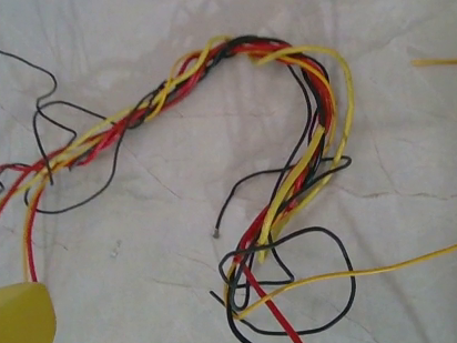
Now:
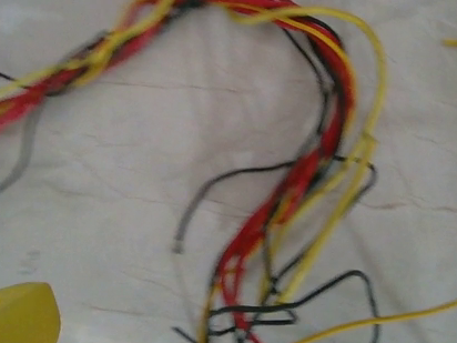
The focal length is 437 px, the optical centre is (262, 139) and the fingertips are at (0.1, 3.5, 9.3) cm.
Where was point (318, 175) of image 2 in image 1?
[311, 172]
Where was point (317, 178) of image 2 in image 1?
[310, 173]
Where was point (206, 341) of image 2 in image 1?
[228, 295]
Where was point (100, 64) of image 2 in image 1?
[159, 104]
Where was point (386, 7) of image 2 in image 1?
[367, 41]
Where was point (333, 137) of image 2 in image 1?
[319, 140]
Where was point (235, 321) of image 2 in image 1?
[246, 277]
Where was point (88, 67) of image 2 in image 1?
[155, 106]
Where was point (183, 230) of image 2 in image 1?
[219, 220]
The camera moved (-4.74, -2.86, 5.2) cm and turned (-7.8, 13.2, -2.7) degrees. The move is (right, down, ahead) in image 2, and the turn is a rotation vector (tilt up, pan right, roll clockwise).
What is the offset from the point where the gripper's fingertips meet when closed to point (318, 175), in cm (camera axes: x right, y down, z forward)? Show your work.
Match in image 1: (311, 172)
Lens distortion: small
Corrected for the turn = (311, 172) rotated by (7.8, -13.2, 2.7) degrees = (210, 112)
Disparity in x = 210 - 318 = -108 px
Pixels from centre = 210 - 262 = -52 px
Depth = (focal length * move right - pixels from centre * move ahead) / disparity = (437 * (-4.74) - (-52) * 5.2) / (-108) = (-2071.38 - (-270.4)) / (-108) = -1800.98 / (-108) = 16.7 cm
Right of the camera = (x - centre x) * depth / focal length = (318 - 262) * 16.7 / 437 = 2.1 cm
Down from the camera = (y - centre y) * depth / focal length = (175 - 139) * 16.7 / 437 = 1.4 cm
Offset = (right, down, depth) - fingertips = (2.1, 1.4, 16.7) - (0.1, 3.5, 9.3) = (2.0, -2.1, 7.4) cm
Would the fingertips close on that exact spot? no
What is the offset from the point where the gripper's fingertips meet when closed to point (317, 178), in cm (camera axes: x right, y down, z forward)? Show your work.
Match in image 1: (310, 173)
Lens distortion: small
Corrected for the turn = (310, 173) rotated by (7.8, -13.2, 2.7) degrees = (209, 113)
Disparity in x = 209 - 317 = -108 px
Pixels from centre = 209 - 262 = -53 px
Depth = (focal length * move right - pixels from centre * move ahead) / disparity = (437 * (-4.74) - (-53) * 5.2) / (-108) = (-2071.38 - (-275.6)) / (-108) = -1795.78 / (-108) = 16.6 cm
Right of the camera = (x - centre x) * depth / focal length = (317 - 262) * 16.6 / 437 = 2.1 cm
Down from the camera = (y - centre y) * depth / focal length = (178 - 139) * 16.6 / 437 = 1.5 cm
Offset = (right, down, depth) - fingertips = (2.1, 1.5, 16.6) - (0.1, 3.5, 9.3) = (2.0, -2.0, 7.3) cm
Would the fingertips close on that exact spot? no
